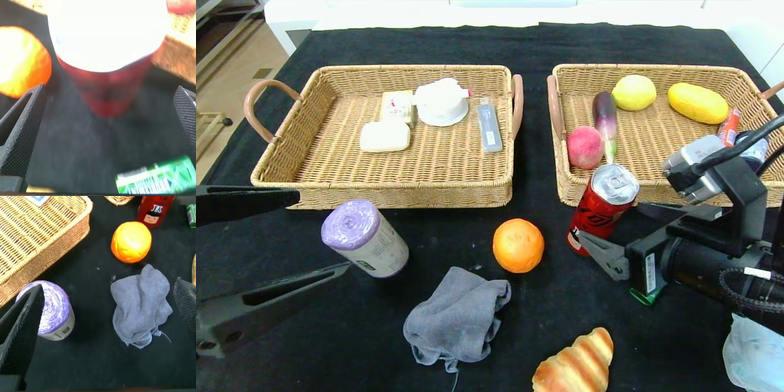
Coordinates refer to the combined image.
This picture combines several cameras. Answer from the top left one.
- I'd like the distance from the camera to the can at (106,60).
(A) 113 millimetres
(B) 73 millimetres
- B
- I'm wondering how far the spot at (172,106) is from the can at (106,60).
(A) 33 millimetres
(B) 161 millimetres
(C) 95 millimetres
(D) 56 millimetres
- B
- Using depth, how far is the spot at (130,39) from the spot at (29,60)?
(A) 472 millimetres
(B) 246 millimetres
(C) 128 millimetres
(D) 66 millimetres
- C
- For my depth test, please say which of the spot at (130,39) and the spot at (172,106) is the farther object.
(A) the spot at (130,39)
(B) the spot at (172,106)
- B
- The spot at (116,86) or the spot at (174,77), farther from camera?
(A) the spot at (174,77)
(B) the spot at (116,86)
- A
